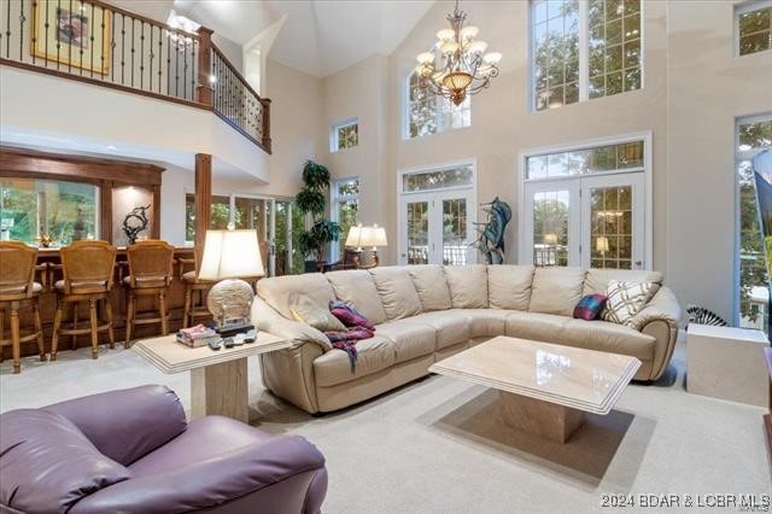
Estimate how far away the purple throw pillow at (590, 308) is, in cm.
384.1
